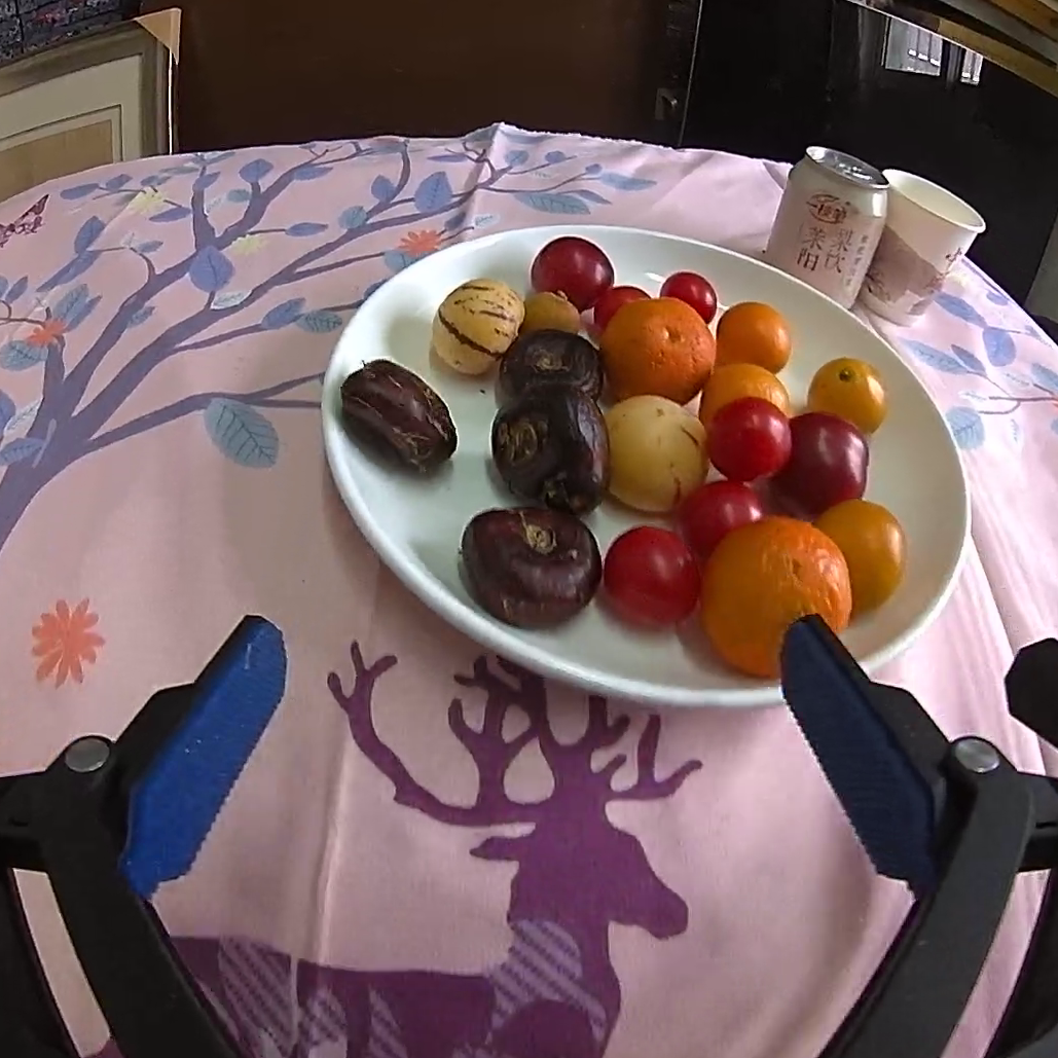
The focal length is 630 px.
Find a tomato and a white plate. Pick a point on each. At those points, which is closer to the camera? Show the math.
Tomato: at (651, 574), depth ≈ 17.9 cm
White plate: at (411, 518), depth ≈ 20.2 cm
Compare the depths: 17.9 < 20.2
Answer: tomato
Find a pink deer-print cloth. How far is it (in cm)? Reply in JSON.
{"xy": [463, 885], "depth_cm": 13.8}
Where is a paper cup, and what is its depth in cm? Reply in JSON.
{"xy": [931, 230], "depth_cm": 30.0}
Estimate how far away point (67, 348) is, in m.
0.266
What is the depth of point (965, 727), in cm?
17.4
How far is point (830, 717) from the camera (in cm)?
8.9
